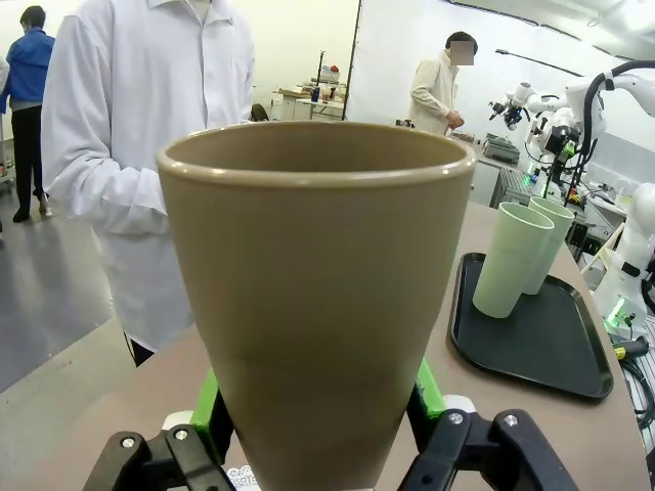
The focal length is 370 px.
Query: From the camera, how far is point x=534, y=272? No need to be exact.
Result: 57 cm.
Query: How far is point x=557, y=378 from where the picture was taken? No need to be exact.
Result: Roughly 40 cm from the viewpoint.
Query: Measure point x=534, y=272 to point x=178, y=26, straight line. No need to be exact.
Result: Around 73 cm, point to point.
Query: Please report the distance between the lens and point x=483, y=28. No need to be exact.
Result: Approximately 275 cm.
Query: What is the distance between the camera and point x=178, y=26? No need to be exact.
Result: 49 cm from the camera.
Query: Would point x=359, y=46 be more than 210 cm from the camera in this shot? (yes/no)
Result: Yes.
